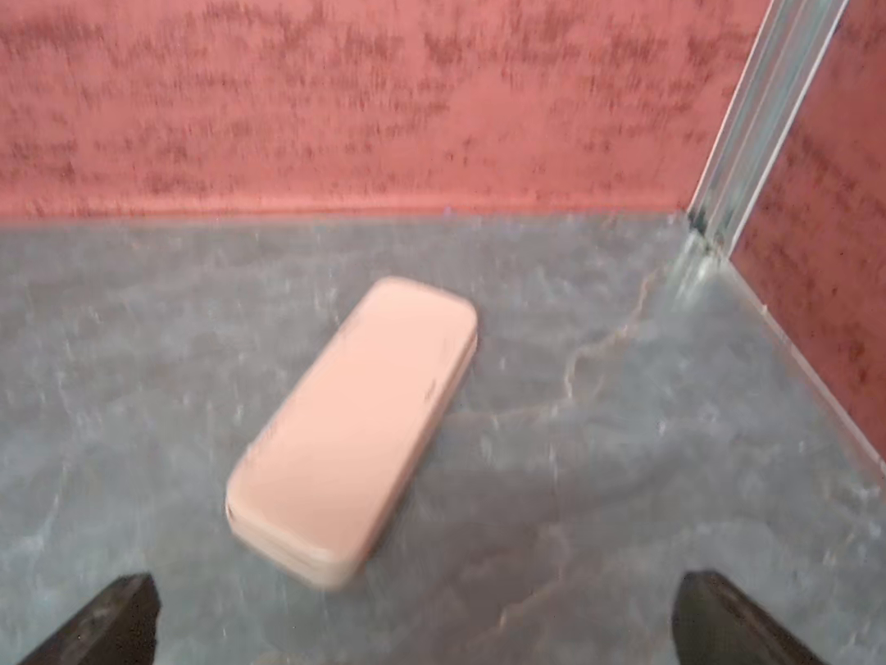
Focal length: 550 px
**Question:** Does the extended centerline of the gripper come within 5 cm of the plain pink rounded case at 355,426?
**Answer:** No

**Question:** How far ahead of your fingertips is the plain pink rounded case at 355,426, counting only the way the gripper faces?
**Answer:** About 5.8 in

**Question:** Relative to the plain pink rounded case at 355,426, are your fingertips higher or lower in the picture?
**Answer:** Lower

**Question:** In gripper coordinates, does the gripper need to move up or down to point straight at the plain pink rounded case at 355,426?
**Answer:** Down

